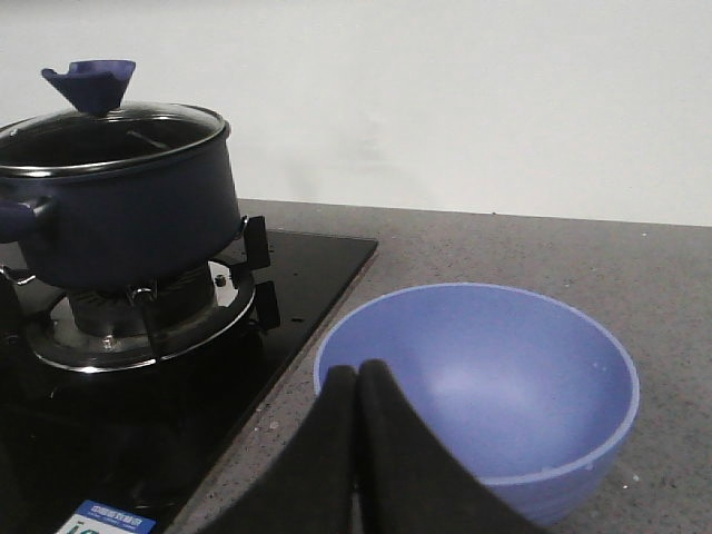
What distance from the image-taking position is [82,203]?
1.111 feet

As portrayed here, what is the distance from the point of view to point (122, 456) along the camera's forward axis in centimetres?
31.9

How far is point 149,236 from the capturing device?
14.30 inches

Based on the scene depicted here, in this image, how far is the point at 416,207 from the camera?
64.9cm

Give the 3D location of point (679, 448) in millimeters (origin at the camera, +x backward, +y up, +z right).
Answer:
(-299, -105, 173)

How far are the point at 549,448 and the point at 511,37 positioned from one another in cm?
40.6

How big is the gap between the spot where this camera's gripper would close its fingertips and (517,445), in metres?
0.213

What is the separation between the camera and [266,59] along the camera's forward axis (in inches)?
24.79

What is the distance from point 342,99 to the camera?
0.621 metres

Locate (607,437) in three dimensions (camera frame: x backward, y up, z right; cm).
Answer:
(-23.2, -7.7, 10.4)

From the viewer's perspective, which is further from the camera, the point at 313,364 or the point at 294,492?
the point at 313,364

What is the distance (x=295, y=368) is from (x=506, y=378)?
0.148 m

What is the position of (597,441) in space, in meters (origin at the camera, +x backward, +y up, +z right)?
(-0.248, -0.084, 0.107)

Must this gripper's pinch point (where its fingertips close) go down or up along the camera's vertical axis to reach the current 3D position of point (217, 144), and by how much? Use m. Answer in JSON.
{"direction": "up", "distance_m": 0.112}

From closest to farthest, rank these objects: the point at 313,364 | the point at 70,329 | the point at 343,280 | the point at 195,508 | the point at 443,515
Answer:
1. the point at 443,515
2. the point at 195,508
3. the point at 313,364
4. the point at 70,329
5. the point at 343,280

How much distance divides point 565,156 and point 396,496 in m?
0.560

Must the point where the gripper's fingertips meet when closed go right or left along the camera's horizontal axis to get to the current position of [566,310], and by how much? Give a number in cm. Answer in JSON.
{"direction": "right", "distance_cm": 11.2}

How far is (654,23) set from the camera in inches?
19.53

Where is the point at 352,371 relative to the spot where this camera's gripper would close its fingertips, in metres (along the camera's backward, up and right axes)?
(0.007, 0.009, -0.002)

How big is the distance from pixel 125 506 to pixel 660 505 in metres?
0.270

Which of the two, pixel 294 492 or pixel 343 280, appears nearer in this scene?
pixel 294 492

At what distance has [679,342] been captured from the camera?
0.384 metres

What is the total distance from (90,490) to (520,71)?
19.83 inches

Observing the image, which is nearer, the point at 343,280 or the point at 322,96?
the point at 343,280

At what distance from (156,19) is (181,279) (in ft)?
1.307

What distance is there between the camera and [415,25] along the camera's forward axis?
56.2 centimetres

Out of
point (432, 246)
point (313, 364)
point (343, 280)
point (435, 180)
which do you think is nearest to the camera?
point (313, 364)
